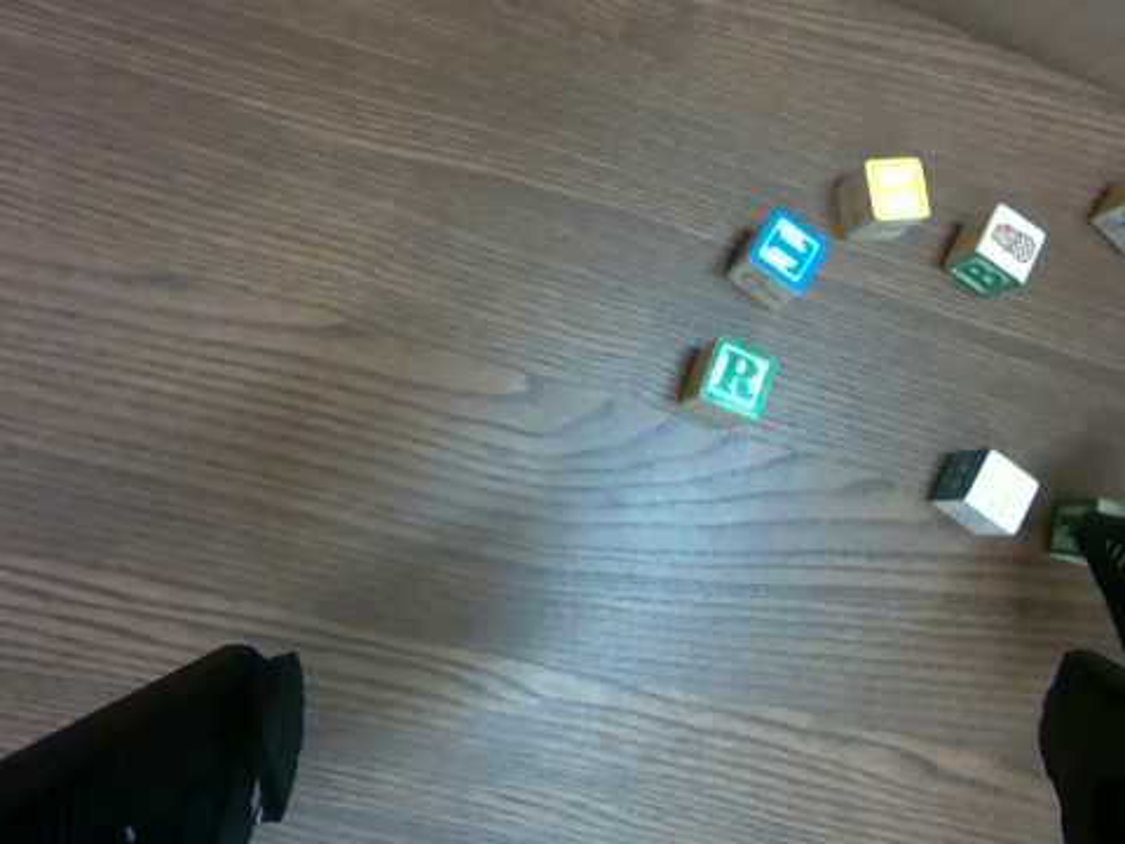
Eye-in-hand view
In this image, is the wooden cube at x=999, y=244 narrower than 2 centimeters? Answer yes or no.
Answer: no
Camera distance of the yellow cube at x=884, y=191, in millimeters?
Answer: 360 millimeters
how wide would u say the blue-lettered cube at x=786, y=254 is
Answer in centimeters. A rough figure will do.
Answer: 3 centimeters
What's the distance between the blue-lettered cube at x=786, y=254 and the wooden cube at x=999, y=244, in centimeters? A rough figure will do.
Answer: 11 centimeters
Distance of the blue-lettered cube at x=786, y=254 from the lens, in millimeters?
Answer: 345 millimeters
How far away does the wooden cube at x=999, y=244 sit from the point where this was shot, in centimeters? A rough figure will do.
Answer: 37 centimeters
